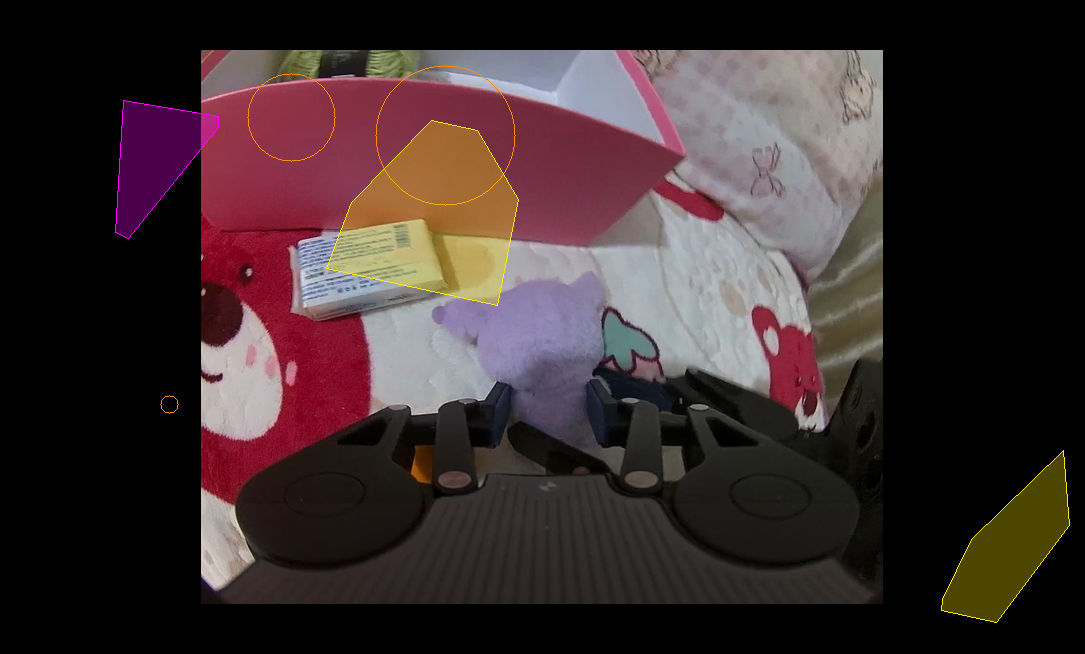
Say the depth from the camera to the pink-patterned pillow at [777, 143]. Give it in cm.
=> approx. 27.0 cm
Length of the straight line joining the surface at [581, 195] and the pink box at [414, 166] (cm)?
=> approx. 9.3 cm
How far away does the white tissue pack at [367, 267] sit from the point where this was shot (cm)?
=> approx. 14.7 cm
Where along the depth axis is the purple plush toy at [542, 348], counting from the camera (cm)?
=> approx. 14.1 cm
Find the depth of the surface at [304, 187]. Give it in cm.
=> approx. 11.9 cm
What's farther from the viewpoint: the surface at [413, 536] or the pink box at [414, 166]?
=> the pink box at [414, 166]
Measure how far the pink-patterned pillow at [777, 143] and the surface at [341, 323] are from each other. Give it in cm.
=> approx. 46.4 cm
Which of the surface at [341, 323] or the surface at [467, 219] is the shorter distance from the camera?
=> the surface at [341, 323]
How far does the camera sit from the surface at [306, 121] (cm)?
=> approx. 8.4 cm
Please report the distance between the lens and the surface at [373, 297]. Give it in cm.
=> approx. 15.0 cm
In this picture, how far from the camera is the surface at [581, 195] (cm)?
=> approx. 17.3 cm
